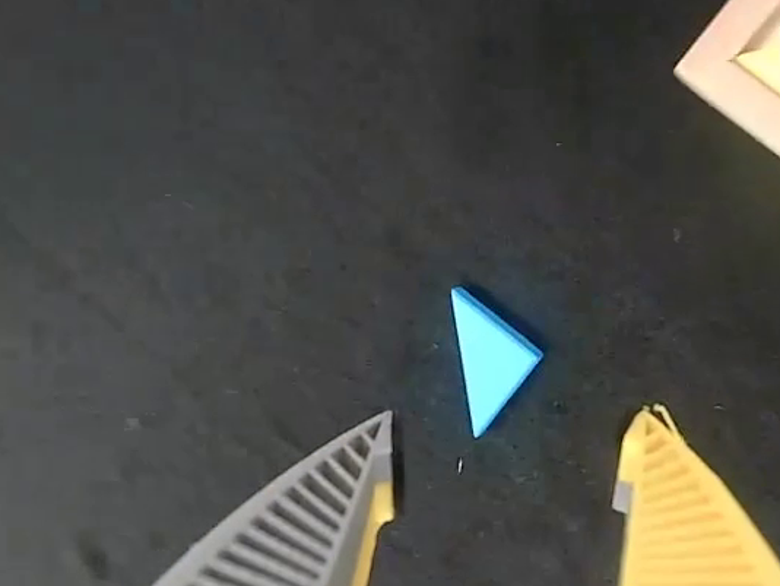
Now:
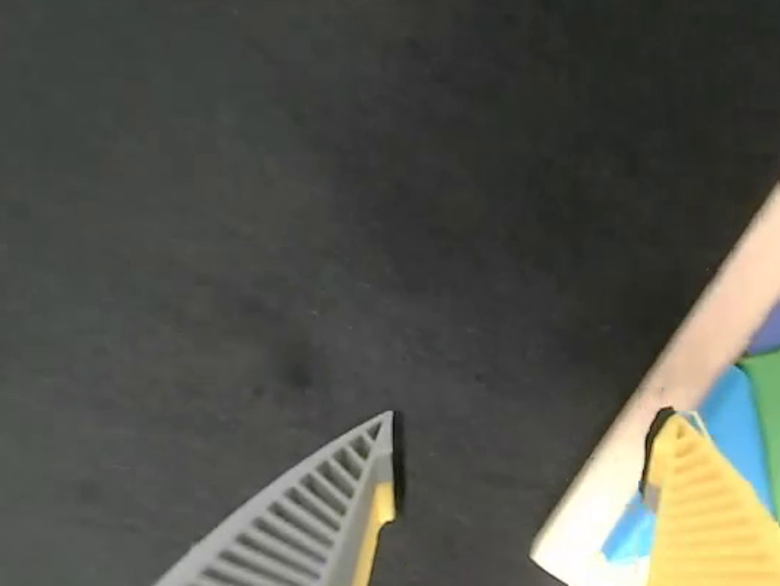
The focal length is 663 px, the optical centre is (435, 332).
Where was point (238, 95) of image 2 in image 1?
out of view
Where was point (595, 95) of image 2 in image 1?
out of view
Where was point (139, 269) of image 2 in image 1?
out of view
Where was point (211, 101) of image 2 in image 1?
out of view
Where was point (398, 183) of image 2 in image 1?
out of view
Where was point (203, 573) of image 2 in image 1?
on the gripper
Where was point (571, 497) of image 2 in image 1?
[711, 23]
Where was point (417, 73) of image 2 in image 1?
out of view
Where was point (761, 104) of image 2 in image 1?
out of view
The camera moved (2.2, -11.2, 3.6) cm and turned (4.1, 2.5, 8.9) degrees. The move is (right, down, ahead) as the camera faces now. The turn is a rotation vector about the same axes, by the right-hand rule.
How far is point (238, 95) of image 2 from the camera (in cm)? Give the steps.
Match in image 1: out of view, so can't triangulate
Estimated depth ≈ 15.2 cm
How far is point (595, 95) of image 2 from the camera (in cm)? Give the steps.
Match in image 1: out of view, so can't triangulate
Estimated depth ≈ 13.2 cm
